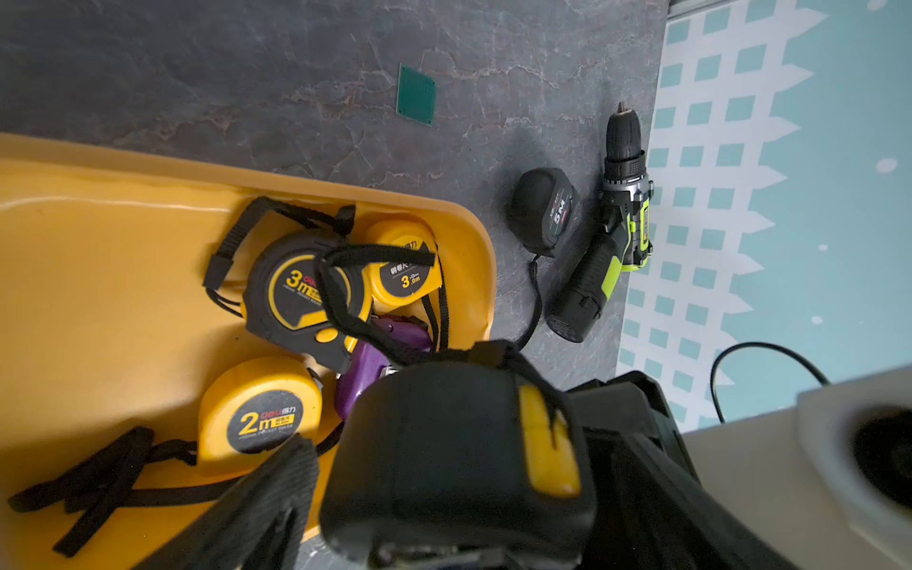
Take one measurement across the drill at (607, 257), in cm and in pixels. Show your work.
Actual span ≈ 22.5 cm
Opposite edges: (580, 342), (642, 149)
Span in pixels = √((642 - 580)² + (342 - 149)²) = 203 px
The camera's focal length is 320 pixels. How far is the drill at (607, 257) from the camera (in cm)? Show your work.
Distance = focal length × actual span / span in pixels = 320 × 22.5 / 203 = 35.5 cm
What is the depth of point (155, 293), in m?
0.153
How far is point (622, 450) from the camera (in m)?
0.090
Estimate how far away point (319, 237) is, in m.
0.182
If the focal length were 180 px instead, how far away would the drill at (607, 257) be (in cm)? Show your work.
Distance = focal length × actual span / span in pixels = 180 × 22.5 / 203 = 20.0 cm
